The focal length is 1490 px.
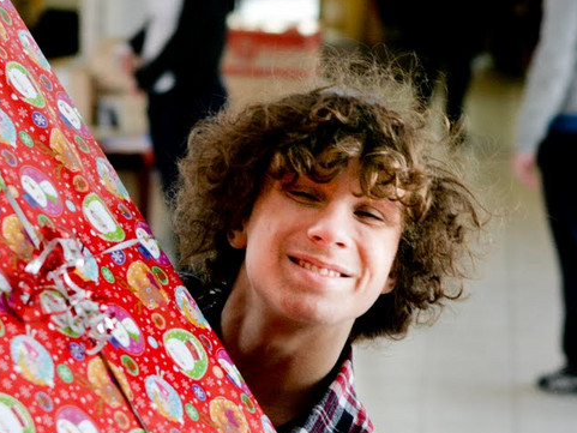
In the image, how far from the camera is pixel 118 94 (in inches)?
245

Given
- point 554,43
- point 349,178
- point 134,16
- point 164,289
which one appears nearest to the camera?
point 164,289

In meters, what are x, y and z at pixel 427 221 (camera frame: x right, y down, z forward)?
(0.14, 0.00, 1.49)

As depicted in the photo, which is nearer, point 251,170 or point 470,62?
point 251,170

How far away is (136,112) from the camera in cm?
608

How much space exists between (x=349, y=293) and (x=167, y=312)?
256 mm

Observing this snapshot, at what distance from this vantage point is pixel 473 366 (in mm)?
5384

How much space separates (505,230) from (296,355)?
6265 millimetres

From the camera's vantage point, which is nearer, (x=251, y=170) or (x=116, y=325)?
(x=116, y=325)

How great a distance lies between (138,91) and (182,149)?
0.35m

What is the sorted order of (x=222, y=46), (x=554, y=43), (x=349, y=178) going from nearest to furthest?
(x=349, y=178) → (x=554, y=43) → (x=222, y=46)

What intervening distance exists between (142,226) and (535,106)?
142 inches

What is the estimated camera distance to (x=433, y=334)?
5729 mm

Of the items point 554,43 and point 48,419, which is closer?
point 48,419

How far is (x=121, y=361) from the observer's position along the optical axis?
3.43 ft

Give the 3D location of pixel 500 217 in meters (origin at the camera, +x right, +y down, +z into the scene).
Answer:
(0.24, 0.00, 1.66)

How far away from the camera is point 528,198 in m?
8.09

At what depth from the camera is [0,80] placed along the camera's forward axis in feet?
3.72

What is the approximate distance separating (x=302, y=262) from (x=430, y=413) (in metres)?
3.64

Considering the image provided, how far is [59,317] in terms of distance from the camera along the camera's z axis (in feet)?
3.32

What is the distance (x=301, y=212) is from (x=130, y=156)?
421cm

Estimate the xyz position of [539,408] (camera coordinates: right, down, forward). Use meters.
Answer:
(0.84, 0.64, 4.97)

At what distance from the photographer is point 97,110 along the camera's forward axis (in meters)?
5.93
